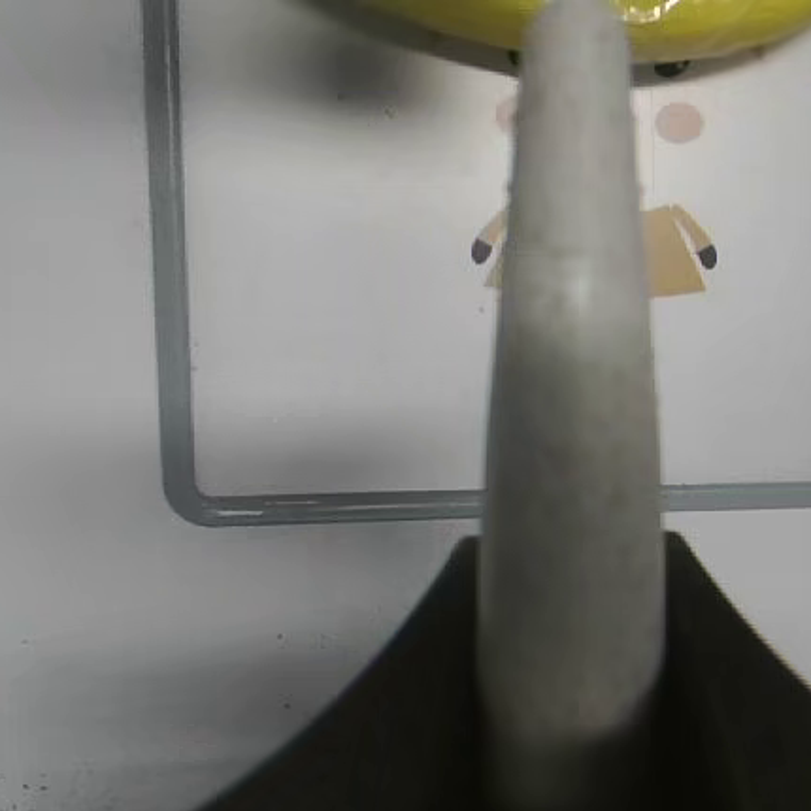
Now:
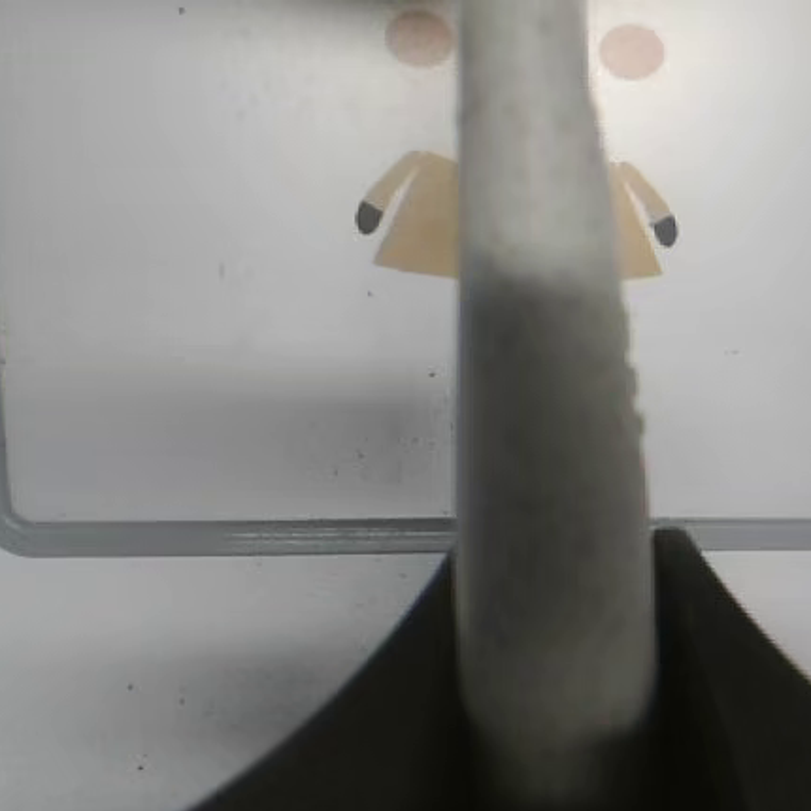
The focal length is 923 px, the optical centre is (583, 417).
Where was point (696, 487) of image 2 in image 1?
[734, 459]
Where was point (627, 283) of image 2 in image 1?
[672, 303]
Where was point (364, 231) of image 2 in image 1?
[478, 261]
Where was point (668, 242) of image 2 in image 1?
[710, 265]
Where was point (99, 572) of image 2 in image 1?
[258, 540]
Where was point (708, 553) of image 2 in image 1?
[742, 514]
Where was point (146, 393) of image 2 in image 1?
[305, 392]
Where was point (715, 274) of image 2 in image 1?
[745, 290]
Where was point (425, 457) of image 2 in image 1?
hidden
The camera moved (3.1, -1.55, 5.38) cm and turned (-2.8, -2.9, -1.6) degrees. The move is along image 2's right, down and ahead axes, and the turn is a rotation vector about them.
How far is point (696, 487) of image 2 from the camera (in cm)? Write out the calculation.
Same point in image 1: (734, 459)
Lens distortion: small
Corrected for the turn = (734, 459) rotated by (2.8, 2.9, 1.6) degrees = (782, 419)
Parallax in x = 782 - 696 = 86 px
Pixels from centre = 782 - 583 = 199 px
Depth = (focal length · move right - pixels from centre · move ahead) / parallax = (923 · 3.1 - 199 · 5.38) / 86 = (2861.3 - 1070.62) / 86 = 1790.68 / 86 = 20.8 cm
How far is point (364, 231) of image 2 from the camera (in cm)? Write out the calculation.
Same point in image 1: (478, 261)
Lens distortion: small
Corrected for the turn = (478, 261) rotated by (2.8, 2.9, 1.6) degrees = (529, 213)
Parallax in x = 529 - 364 = 165 px
Pixels from centre = 529 - 583 = -54 px
Depth = (focal length · move right - pixels from centre · move ahead) / parallax = (923 · 3.1 - (-54) · 5.38) / 165 = (2861.3 - (-290.52)) / 165 = 3151.82 / 165 = 19.1 cm
